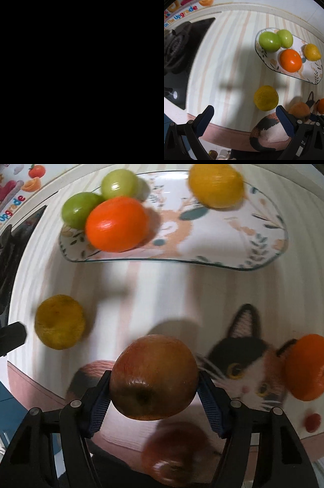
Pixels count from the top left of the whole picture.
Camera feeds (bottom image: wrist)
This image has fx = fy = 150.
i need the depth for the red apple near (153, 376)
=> About 78 millimetres from the camera.
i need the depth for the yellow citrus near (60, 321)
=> About 120 millimetres from the camera.
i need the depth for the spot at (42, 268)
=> About 192 millimetres from the camera.
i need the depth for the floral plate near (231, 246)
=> About 128 millimetres from the camera.
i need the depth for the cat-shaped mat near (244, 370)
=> About 127 millimetres from the camera.
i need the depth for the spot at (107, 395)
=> About 89 millimetres from the camera.
